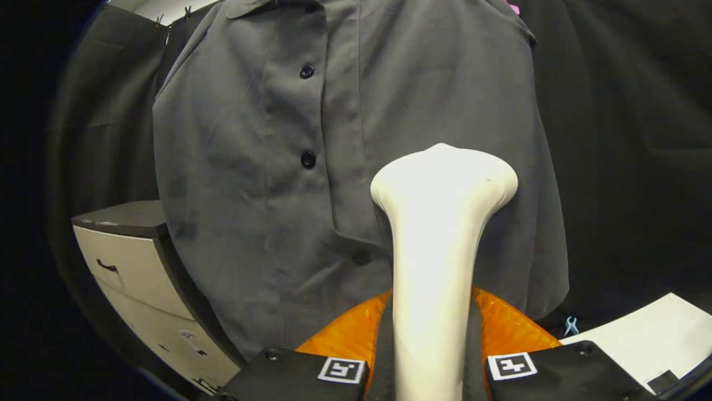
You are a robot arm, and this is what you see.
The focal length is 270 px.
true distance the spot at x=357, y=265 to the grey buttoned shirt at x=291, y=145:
14.8 cm.
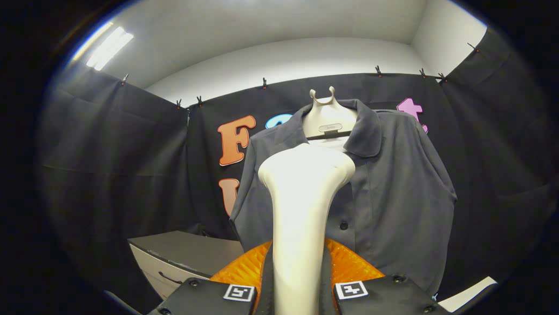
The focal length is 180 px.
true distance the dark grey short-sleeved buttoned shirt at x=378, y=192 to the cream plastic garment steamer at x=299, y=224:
24.8 cm.
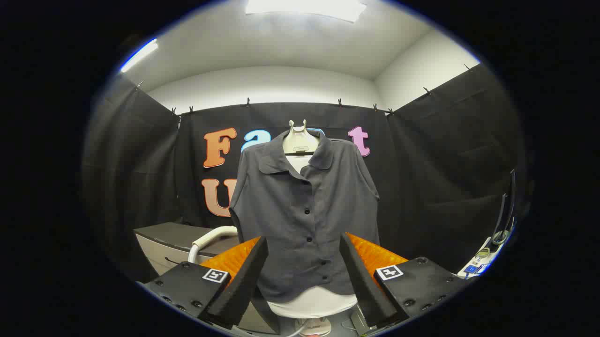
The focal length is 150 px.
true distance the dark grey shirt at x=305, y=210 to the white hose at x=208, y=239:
43.2 cm.
